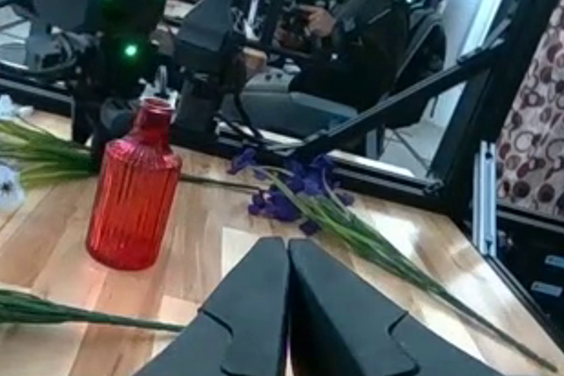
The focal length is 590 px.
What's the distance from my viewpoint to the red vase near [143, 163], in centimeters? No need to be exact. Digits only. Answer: 43
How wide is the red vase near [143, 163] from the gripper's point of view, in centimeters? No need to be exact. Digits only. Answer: 6
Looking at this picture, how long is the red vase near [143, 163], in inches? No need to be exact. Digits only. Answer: 5
